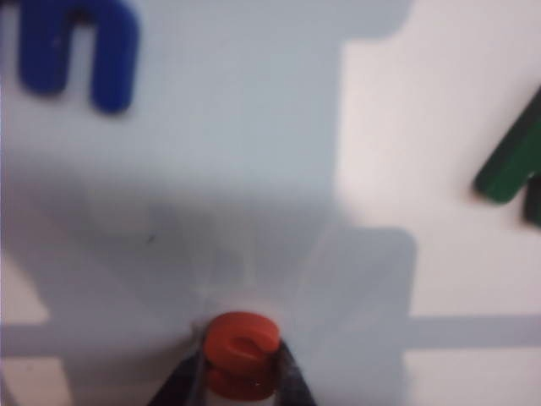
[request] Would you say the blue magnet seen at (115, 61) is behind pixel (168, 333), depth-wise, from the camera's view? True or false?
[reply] False
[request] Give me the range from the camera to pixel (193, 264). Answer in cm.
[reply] Approximately 8.9cm
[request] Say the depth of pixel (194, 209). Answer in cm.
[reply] Approximately 8.4cm
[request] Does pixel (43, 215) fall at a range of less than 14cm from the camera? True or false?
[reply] True
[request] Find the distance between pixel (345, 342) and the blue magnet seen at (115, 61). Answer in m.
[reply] Approximately 0.083m
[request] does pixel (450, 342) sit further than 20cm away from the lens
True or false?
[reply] False
